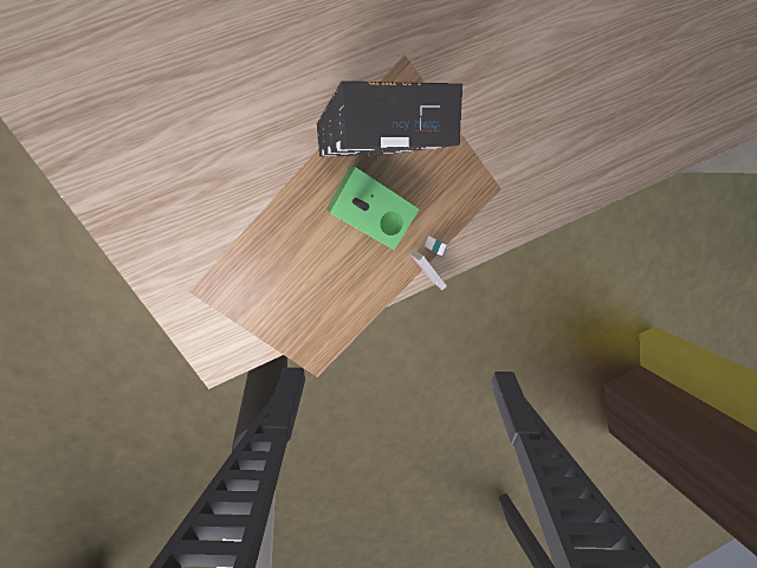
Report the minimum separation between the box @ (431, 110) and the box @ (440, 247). around 14.9 cm
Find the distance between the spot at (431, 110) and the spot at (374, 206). around 21.7 cm
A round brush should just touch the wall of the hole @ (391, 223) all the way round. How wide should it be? around 3.5 cm
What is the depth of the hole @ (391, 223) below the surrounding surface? around 2.3 cm
